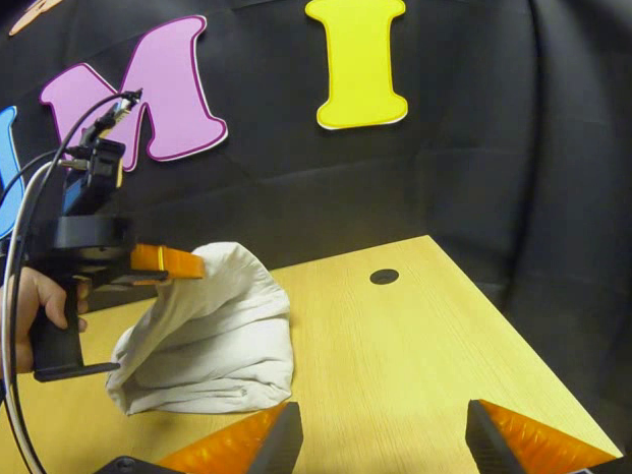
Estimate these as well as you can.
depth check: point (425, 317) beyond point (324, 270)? no
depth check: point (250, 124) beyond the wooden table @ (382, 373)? yes
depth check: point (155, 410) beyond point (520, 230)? no
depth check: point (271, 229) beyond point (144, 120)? yes
